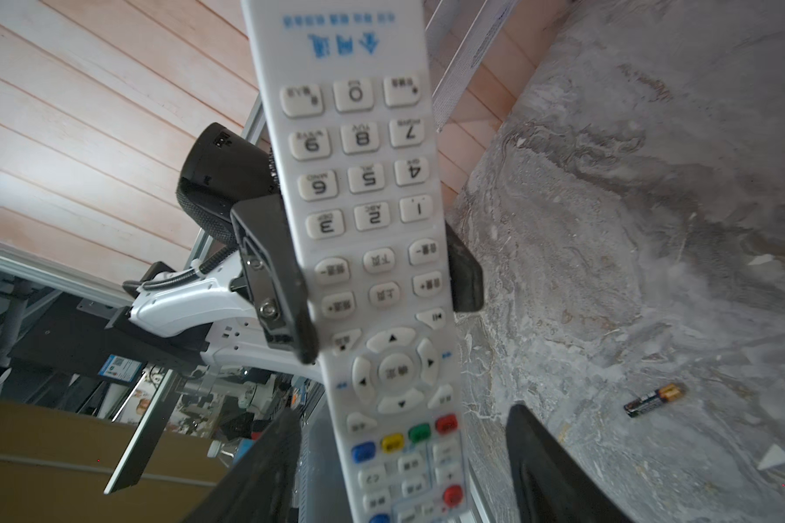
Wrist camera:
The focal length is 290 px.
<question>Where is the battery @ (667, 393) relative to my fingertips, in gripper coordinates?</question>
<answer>22.0 cm to the right, 11.2 cm down and 10.1 cm forward</answer>
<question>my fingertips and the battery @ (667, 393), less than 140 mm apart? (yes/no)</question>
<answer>No</answer>
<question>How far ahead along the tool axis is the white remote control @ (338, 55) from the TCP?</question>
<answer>About 2.6 cm</answer>
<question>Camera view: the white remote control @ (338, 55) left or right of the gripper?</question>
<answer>Left</answer>
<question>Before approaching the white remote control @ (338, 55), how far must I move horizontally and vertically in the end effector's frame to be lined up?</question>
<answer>1.4 cm to the left and 9.7 cm up</answer>
